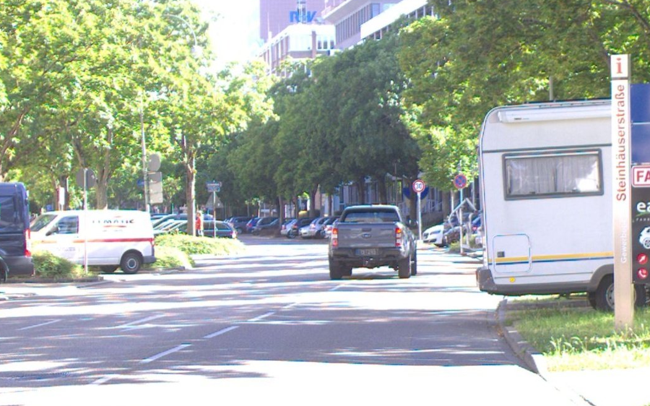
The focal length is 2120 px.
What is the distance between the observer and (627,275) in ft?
94.9

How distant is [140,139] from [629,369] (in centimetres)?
5189

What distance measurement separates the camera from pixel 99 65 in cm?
5392

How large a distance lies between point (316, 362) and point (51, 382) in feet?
11.4

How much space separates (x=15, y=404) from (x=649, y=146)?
906cm

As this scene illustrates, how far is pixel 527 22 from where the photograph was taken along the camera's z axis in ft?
109

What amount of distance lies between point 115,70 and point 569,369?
36.2 metres

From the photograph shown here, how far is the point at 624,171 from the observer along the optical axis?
93.8 feet

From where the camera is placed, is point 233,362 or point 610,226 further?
point 610,226

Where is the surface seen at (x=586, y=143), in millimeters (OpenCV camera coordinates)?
(3525, -793, 28606)

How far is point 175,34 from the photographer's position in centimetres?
6828

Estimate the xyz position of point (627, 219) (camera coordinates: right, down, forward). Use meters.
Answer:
(4.07, 0.22, 28.58)

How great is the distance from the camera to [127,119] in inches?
2706

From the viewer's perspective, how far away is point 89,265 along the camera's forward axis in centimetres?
5704

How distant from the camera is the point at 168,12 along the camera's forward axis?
69.3 m

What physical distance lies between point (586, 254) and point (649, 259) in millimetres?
4641

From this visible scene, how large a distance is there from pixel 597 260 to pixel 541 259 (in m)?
0.75

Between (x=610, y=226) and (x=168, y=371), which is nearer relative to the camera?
(x=168, y=371)

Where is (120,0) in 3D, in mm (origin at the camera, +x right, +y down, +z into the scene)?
(-6573, -6460, 68434)

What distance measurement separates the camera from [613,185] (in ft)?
94.1
